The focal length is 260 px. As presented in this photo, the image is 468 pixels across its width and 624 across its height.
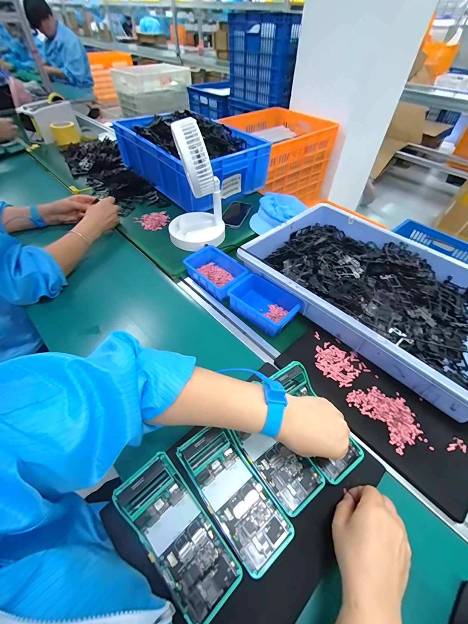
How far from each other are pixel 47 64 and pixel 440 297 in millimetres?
2252

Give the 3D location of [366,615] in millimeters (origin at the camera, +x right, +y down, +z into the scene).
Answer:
(126, 287, 249)

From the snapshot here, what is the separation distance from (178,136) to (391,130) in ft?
8.229

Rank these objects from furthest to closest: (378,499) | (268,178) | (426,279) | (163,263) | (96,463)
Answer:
(268,178) > (163,263) > (426,279) > (378,499) > (96,463)

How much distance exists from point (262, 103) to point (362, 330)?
157.7 cm

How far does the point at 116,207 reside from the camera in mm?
749

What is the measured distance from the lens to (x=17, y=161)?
103.5 centimetres

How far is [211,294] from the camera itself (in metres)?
0.637

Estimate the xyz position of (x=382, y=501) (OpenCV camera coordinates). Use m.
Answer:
(0.186, 0.236, 0.328)

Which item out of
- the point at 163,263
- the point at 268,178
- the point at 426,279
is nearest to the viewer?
the point at 426,279

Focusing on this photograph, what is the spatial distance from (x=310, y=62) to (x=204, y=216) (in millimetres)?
1107

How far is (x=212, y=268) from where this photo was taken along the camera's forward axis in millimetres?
684

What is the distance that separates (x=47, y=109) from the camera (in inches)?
41.79

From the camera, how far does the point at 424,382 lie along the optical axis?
450 mm

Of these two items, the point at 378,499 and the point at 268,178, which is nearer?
the point at 378,499

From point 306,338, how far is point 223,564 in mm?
379

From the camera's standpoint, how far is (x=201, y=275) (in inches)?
25.03

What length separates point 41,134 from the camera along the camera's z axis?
1.100 metres

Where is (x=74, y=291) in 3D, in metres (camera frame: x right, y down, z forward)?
(-0.379, -0.048, 0.625)

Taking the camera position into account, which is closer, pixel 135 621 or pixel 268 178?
pixel 135 621

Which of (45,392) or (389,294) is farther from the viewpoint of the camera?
(389,294)

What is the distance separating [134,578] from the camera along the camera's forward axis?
26.1cm

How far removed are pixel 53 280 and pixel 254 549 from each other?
1.993 ft
